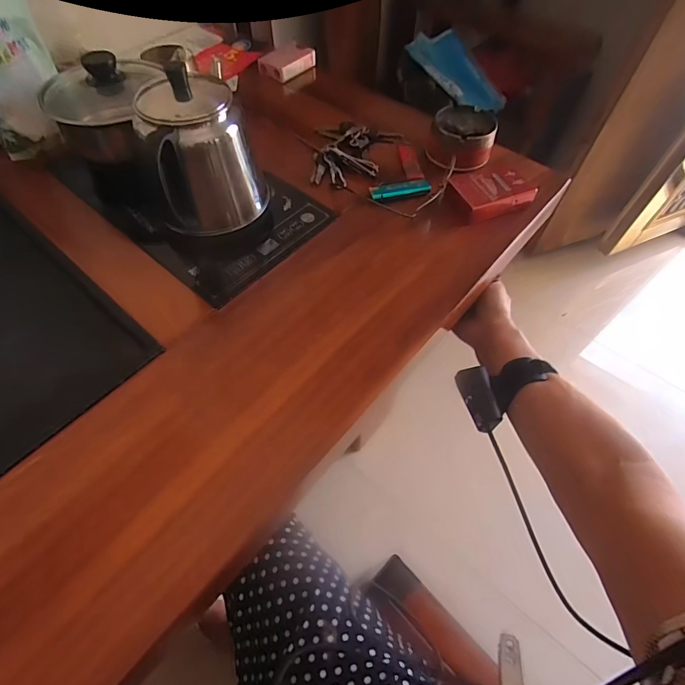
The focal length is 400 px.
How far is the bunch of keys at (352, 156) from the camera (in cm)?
53.4
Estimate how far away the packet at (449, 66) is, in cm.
90.9
